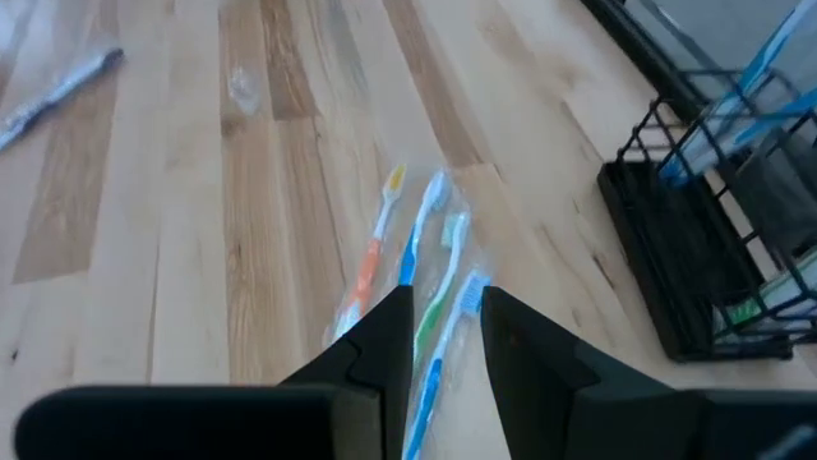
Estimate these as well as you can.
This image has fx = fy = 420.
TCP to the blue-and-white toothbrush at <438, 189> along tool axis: 21.5 centimetres
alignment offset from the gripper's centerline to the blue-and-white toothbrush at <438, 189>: 1.2 centimetres to the right / 2.7 centimetres down
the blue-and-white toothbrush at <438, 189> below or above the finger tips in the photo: above
